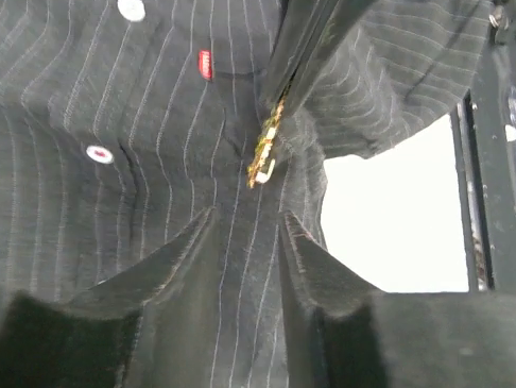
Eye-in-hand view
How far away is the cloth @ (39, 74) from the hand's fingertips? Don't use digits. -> sixteen centimetres
